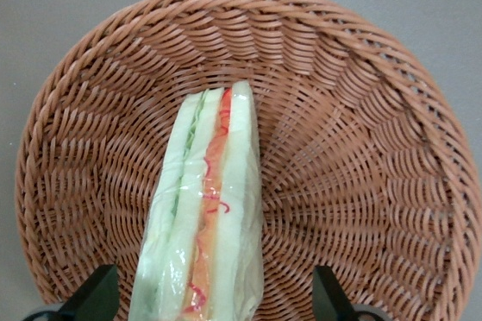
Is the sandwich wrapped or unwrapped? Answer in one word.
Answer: Wrapped
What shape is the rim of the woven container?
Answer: Round, like a circle
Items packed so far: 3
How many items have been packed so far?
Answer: So far, 3 items have been packed.
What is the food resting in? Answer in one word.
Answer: Basket
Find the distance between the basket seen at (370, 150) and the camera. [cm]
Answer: 22.5 centimetres
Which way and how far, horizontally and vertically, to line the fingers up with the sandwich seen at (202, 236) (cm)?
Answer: left 0.7 centimetres; up 1.9 centimetres
